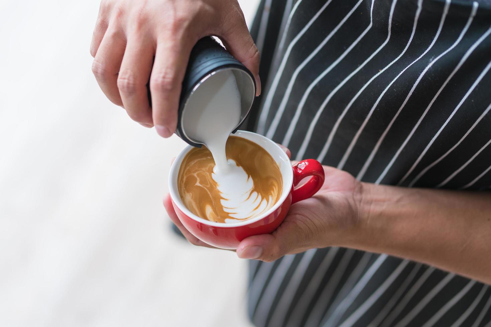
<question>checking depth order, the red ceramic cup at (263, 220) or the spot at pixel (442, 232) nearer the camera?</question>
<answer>the red ceramic cup at (263, 220)</answer>
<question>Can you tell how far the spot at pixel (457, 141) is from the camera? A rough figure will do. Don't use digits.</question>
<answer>twenty-one inches</answer>
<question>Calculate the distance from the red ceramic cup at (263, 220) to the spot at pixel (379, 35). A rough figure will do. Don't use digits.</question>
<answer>eight inches</answer>
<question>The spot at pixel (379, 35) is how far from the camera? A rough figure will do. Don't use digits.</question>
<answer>twenty-one inches</answer>
